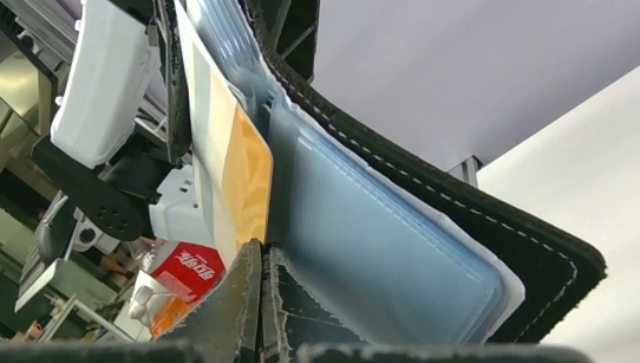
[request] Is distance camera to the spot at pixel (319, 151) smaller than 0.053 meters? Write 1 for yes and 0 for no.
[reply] 0
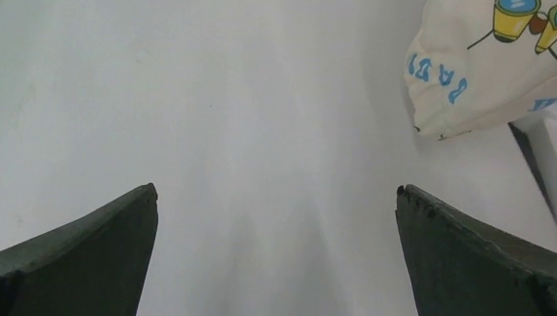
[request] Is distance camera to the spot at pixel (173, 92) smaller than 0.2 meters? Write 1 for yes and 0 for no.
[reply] 0
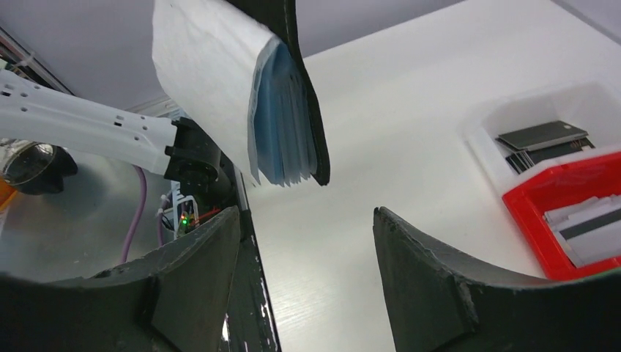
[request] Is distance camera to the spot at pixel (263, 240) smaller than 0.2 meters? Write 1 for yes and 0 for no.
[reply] 0
